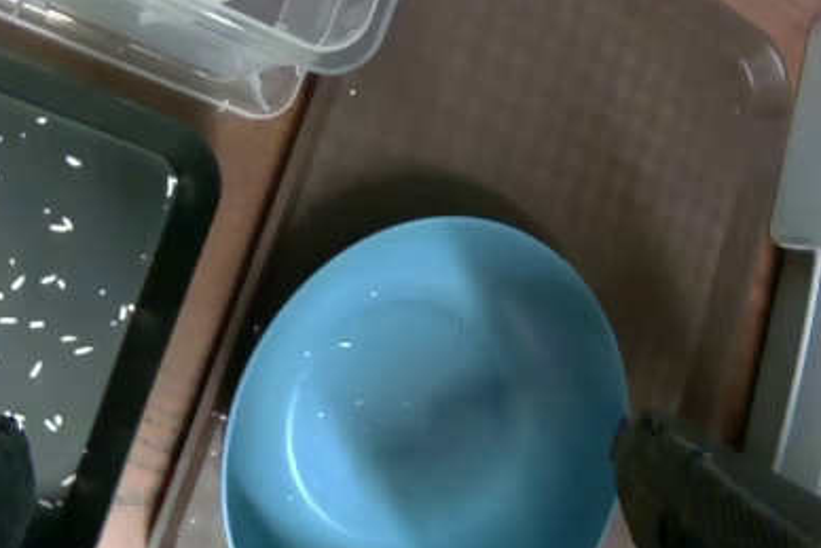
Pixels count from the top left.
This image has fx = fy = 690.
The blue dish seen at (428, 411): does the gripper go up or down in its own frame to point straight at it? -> It's down in the gripper's frame.
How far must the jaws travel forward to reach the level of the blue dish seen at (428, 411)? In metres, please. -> I'd say 0.190 meters.
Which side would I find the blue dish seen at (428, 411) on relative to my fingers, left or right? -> Looks like right.
